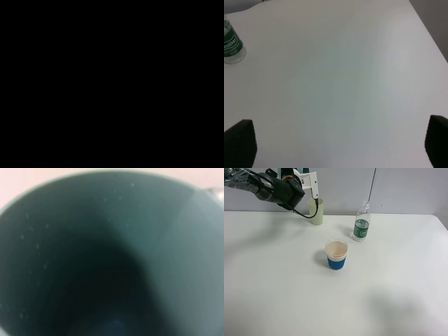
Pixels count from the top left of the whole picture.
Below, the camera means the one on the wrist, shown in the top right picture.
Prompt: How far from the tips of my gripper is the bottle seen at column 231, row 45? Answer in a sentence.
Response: I'd put it at 334 mm.

